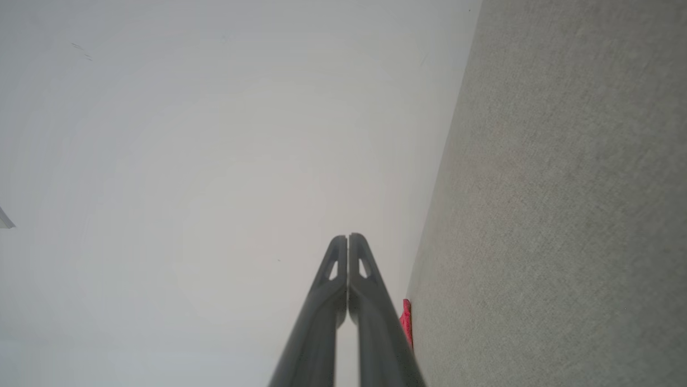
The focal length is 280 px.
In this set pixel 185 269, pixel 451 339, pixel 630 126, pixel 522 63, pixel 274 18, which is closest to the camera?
pixel 630 126

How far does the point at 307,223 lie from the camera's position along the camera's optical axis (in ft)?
2.265

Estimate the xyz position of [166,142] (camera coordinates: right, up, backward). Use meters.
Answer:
(-0.378, 0.108, -0.578)

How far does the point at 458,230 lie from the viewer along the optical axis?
13.50 inches

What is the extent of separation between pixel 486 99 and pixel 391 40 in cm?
28.6

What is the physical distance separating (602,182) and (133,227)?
33.75 inches

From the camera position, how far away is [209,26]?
0.481 m

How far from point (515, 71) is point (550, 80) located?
0.050m

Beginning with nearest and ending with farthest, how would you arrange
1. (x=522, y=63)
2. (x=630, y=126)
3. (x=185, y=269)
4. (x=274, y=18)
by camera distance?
(x=630, y=126), (x=522, y=63), (x=274, y=18), (x=185, y=269)

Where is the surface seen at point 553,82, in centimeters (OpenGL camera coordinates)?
(14.4, 7.6, -18.5)

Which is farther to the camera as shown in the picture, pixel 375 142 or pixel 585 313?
pixel 375 142

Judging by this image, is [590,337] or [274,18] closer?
[590,337]

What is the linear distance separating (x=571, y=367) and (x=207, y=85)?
0.632 m

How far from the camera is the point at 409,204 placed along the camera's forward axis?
2.195 ft

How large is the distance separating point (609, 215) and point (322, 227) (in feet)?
1.938

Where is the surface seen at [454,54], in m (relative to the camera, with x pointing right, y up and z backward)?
(0.203, 0.254, -0.501)

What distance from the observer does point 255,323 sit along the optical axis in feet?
2.852

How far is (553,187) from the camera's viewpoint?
0.604 feet

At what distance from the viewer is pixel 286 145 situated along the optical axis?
1.948 ft

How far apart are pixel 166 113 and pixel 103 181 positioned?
24.6 cm

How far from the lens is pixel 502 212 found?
242 mm

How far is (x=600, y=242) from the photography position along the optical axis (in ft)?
0.490

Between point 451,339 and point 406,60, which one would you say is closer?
point 451,339
